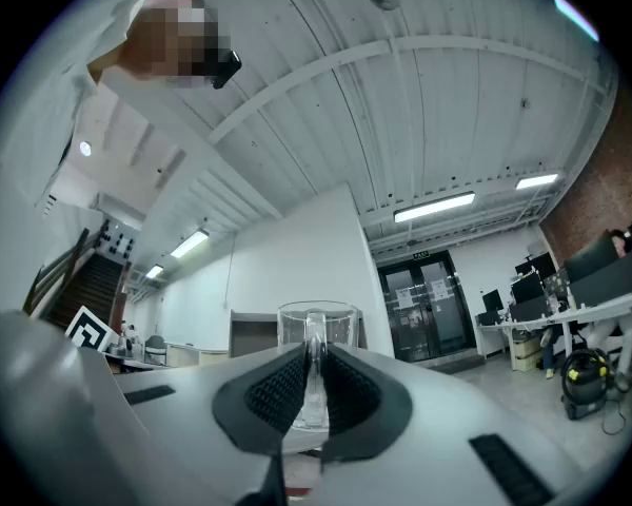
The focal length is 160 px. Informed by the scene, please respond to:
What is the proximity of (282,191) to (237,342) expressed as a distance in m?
1.777

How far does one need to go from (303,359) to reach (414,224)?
3265 mm

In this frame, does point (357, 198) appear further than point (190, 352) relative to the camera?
Yes

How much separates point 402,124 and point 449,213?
6.671 feet

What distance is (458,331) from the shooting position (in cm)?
248.0

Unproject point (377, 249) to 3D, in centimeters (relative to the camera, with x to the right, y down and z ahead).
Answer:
(141.0, -9.2, 347.2)

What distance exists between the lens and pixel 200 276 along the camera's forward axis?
2.641 metres

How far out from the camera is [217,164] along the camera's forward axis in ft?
4.407

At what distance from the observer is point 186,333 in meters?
2.225

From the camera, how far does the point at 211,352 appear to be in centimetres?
128.5

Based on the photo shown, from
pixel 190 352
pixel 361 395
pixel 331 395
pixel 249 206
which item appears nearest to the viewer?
pixel 361 395

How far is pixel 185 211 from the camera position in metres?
1.995

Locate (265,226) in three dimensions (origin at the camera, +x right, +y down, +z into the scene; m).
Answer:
(-0.739, -0.400, 2.279)

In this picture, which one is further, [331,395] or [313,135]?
[313,135]

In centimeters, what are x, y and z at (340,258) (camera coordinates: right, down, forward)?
(23.8, 5.6, 150.5)

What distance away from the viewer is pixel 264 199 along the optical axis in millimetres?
1831

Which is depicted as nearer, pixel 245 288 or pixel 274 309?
pixel 274 309

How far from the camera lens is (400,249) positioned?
3.474 metres

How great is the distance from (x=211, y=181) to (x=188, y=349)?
2.002 m

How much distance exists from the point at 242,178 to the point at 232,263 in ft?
4.339

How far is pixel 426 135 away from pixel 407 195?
3.098ft

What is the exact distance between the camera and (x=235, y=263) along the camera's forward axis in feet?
7.421

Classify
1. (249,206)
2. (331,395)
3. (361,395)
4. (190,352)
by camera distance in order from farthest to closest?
(249,206) > (190,352) > (331,395) > (361,395)
